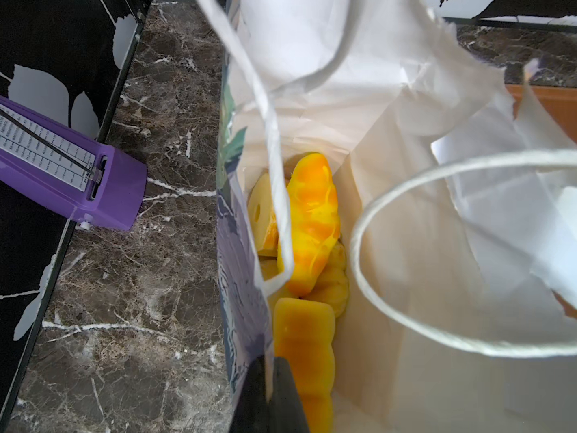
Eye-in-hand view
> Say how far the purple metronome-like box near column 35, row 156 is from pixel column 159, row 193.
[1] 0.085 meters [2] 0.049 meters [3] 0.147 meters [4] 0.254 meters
3
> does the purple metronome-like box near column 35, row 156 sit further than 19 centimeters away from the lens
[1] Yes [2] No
1
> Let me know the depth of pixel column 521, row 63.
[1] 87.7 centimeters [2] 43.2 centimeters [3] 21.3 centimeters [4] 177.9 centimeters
2
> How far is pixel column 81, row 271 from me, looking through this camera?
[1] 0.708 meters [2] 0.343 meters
2
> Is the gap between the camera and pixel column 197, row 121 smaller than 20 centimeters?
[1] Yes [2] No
2
